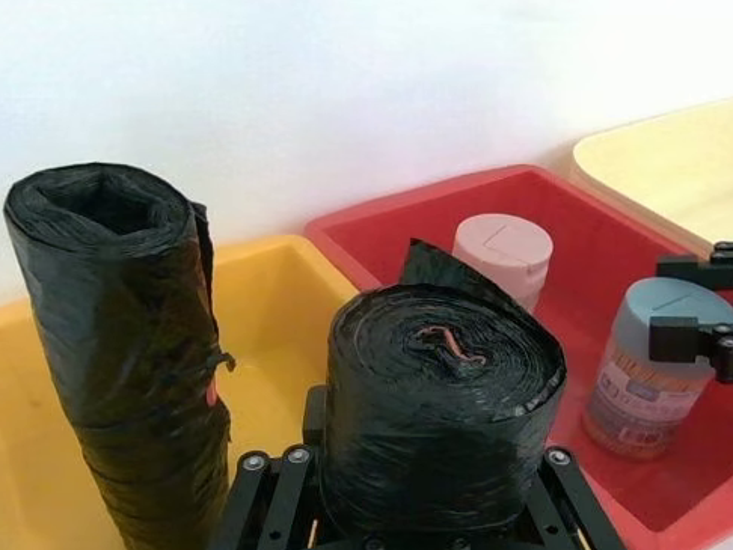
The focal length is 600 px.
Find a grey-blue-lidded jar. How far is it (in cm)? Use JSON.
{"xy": [638, 404], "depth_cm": 29.9}
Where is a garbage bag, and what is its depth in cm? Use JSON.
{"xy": [444, 378], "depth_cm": 11.8}
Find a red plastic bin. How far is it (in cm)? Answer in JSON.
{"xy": [662, 505], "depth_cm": 30.1}
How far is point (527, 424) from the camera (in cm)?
11.5
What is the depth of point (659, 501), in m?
0.304
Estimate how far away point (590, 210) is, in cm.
37.8
